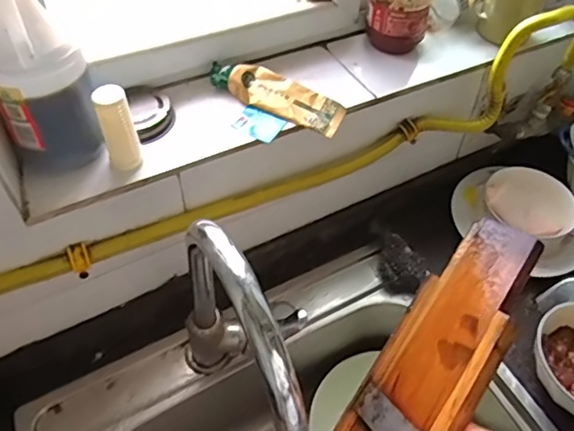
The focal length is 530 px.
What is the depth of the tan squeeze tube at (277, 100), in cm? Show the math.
Endpoints: (210, 70), (342, 121)
Real size: about 16.9 cm
Size in the image = sqrt((342 - 210)^2 + (121 - 70)^2) = 142 px
Distance = focal length * real size / size in the image = 530 * 16.9 / 142 = 63.1 cm
